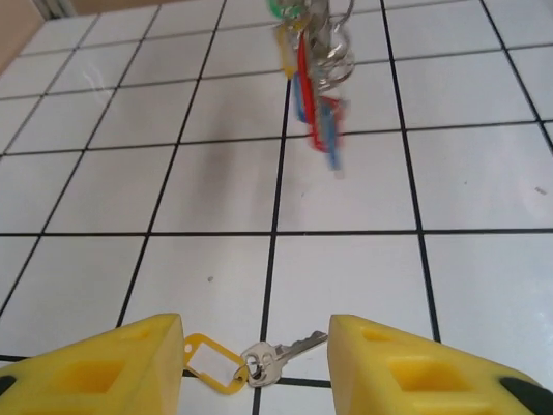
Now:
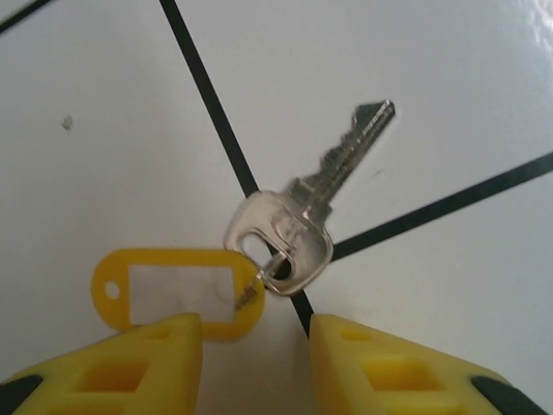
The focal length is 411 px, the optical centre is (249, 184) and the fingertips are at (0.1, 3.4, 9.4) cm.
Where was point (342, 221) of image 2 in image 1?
[288, 369]
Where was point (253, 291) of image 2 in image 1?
[241, 378]
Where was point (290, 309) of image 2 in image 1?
[252, 395]
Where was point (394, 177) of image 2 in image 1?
[315, 363]
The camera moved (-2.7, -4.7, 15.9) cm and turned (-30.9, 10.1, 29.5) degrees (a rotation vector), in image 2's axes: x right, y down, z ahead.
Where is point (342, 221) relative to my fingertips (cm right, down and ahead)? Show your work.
In image 1: (288, 369)
Lens distortion: small
Without the rotation = (288, 369) rotated by (30.9, -10.1, -29.5) degrees = (241, 123)
Disparity in x = 241 − 342 = -101 px
Pixels from centre = 241 − 249 = -8 px
Depth = (focal length × move right − pixels from centre × move ahead) ÷ disparity = (411 × (-2.7) − (-8) × 15.9) ÷ (-101) = (-1109.7 − (-127.2)) ÷ (-101) = -982.5 ÷ (-101) = 9.7 cm
Right of the camera = (x − centre x) × depth ÷ focal length = (342 − 249) × 9.7 ÷ 411 = 2.2 cm
Down from the camera = (y − centre y) × depth ÷ focal length = (221 − 184) × 9.7 ÷ 411 = 0.9 cm
From the fingertips = (right, down, depth) − fingertips = (2.2, 0.9, 9.7) − (0.1, 3.4, 9.4) = (2.1, -2.5, 0.3) cm
Between the fingers? no
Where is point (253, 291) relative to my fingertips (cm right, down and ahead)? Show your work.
In image 1: (241, 378)
Lens distortion: small
Without the rotation = (241, 378) rotated by (30.9, -10.1, -29.5) degrees = (208, 151)
Disparity in y = 151 − 291 = -140 px
Pixels from centre = 151 − 184 = -33 px
Depth = (focal length × move down − pixels from centre × move ahead) ÷ disparity = (411 × (-4.7) − (-33) × 15.9) ÷ (-140) = (-1931.7 − (-524.7)) ÷ (-140) = -1407 ÷ (-140) = 10.1 cm
Right of the camera = (x − centre x) × depth ÷ focal length = (253 − 249) × 10.1 ÷ 411 = 0.1 cm
Down from the camera = (y − centre y) × depth ÷ focal length = (291 − 184) × 10.1 ÷ 411 = 2.6 cm
From the fingertips = (right, down, depth) − fingertips = (0.1, 2.6, 10.1) − (0.1, 3.4, 9.4) = (0.0, -0.8, 0.7) cm
Between the fingers? maybe
